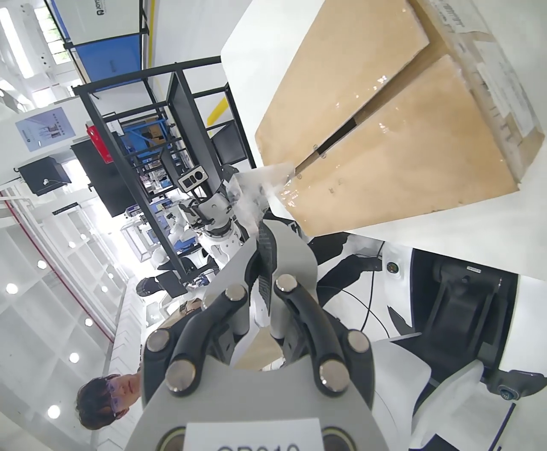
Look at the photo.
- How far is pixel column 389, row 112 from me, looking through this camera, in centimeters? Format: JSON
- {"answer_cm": 19.5}
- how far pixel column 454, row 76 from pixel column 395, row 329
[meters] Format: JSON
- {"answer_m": 1.158}
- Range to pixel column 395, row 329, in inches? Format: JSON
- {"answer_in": 38.9}
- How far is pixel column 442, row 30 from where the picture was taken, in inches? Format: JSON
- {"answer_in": 5.3}
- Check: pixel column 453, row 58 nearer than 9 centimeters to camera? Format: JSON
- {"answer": false}
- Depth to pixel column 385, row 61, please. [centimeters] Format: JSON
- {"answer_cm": 17.4}
